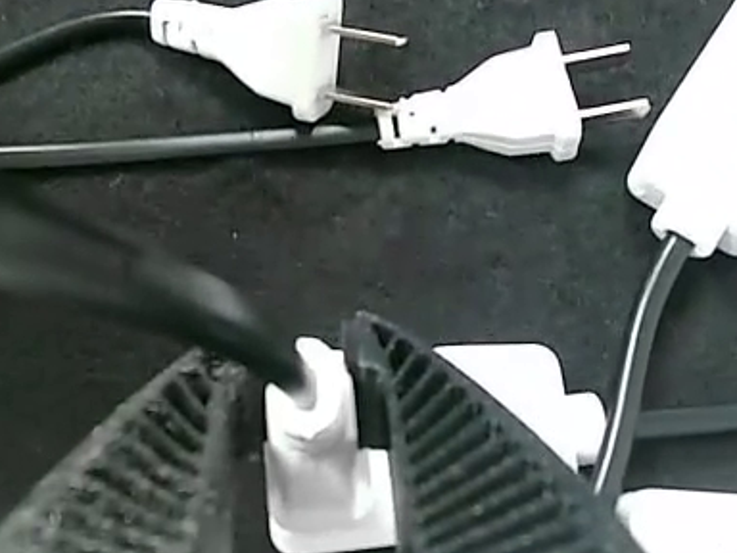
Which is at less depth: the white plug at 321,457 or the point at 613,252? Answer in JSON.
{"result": "white plug at 321,457"}
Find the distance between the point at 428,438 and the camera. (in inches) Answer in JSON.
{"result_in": 4.2}
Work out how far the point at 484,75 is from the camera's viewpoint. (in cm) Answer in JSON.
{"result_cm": 16.8}
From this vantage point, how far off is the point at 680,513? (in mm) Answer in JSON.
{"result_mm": 135}
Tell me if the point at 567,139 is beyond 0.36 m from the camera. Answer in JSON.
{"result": false}
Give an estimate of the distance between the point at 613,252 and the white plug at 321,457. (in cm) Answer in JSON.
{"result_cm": 7.8}
